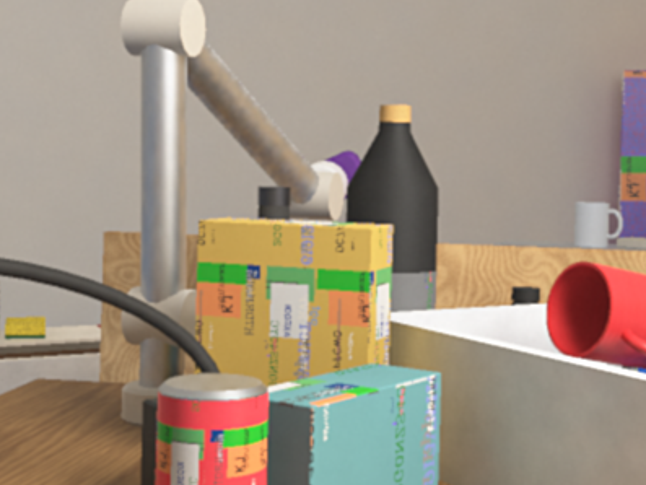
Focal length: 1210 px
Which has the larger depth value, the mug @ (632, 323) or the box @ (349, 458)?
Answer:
That would be the mug.
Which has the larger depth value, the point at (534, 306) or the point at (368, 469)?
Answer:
That would be the point at (534, 306).
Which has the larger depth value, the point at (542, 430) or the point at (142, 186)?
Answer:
That would be the point at (142, 186).
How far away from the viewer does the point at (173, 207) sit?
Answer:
Looks like 45.8 in.
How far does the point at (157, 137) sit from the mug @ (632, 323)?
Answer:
roughly 18.5 in
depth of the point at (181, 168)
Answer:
The depth is 45.9 in.
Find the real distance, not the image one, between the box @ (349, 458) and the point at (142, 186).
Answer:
My estimate is 17.5 in.
